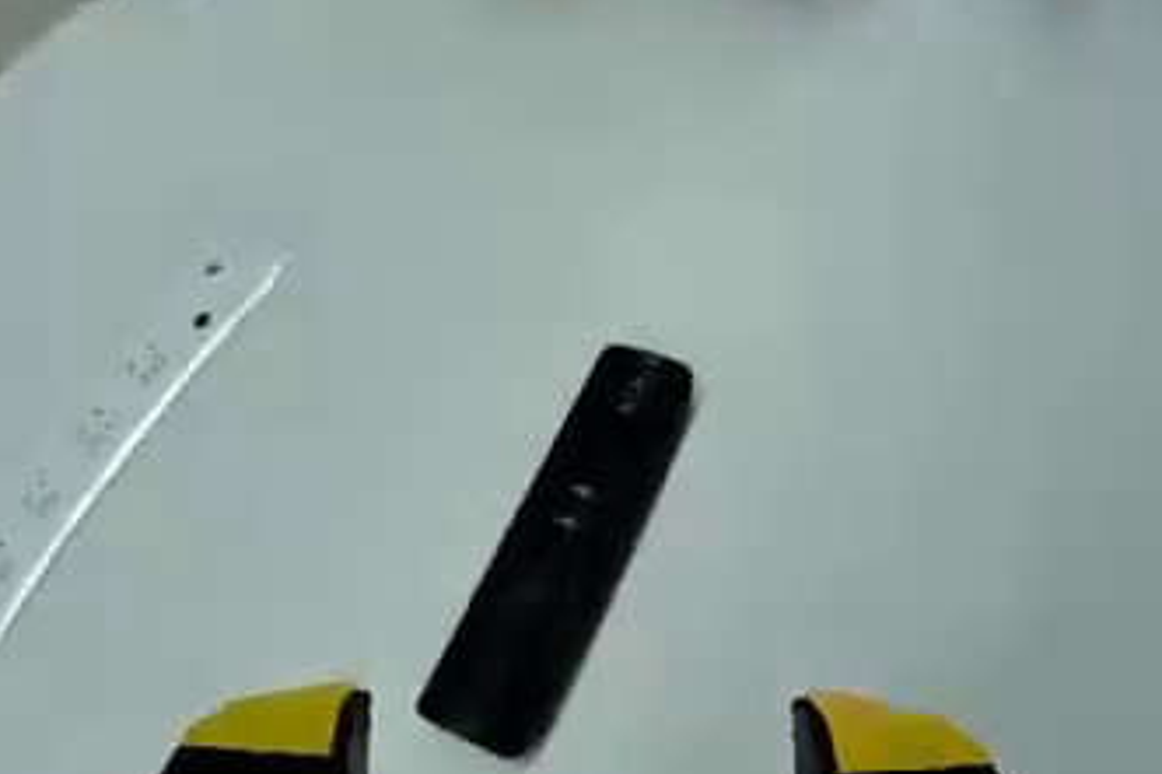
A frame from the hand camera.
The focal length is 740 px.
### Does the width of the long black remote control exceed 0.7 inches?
yes

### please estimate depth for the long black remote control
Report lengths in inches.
Around 9.1 inches.

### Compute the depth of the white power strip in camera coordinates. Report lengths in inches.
Roughly 11.2 inches.

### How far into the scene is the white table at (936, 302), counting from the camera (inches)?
About 11.4 inches.

